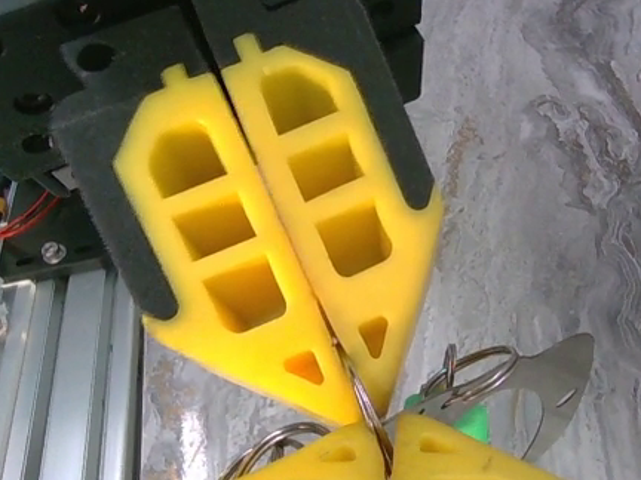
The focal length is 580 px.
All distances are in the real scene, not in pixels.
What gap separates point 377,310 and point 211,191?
3.2 centimetres

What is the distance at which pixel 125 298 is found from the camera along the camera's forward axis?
0.347 metres

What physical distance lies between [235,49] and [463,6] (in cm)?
42.8

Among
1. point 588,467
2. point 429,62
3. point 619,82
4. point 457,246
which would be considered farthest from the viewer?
point 429,62

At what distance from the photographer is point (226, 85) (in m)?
0.093

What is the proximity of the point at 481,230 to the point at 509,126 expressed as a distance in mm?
91

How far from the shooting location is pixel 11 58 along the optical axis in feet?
0.340

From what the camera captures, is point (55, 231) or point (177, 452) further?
point (55, 231)

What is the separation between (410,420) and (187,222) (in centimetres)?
4.6

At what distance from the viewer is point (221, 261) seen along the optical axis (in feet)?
0.302

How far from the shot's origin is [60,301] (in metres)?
0.357

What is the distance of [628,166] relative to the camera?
342 millimetres

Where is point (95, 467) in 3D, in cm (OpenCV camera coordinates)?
(-10.7, 10.9, 29.0)

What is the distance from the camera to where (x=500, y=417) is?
267 millimetres

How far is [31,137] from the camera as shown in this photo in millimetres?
124

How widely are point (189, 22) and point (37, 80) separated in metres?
0.030

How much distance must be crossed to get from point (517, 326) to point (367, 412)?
0.223 meters

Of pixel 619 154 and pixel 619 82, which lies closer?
pixel 619 154

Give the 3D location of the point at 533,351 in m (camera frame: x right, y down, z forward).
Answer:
(0.107, 0.056, 0.283)

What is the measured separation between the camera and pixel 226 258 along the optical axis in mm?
92

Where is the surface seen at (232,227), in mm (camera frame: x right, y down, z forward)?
(-14, -2, 97)

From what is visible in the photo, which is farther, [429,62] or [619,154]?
[429,62]

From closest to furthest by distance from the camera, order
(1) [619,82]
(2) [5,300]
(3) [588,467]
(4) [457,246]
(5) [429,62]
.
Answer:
(3) [588,467], (4) [457,246], (2) [5,300], (1) [619,82], (5) [429,62]
